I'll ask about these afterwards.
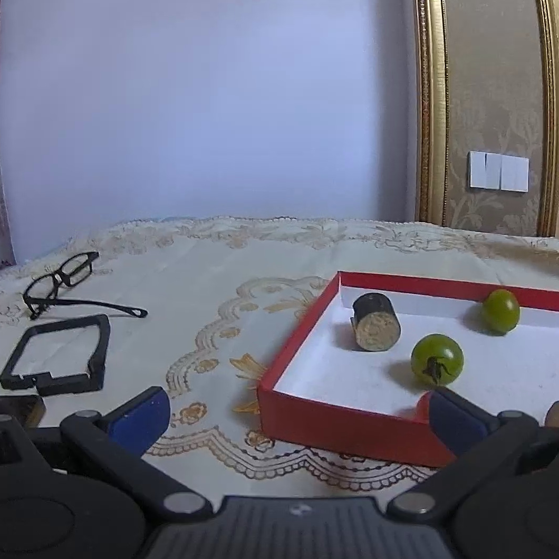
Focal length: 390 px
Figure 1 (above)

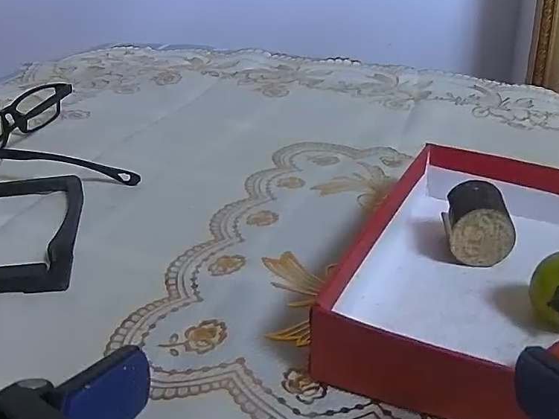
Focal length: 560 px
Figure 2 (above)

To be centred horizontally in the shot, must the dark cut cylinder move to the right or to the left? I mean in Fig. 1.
Left.
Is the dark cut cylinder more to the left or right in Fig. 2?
Right.
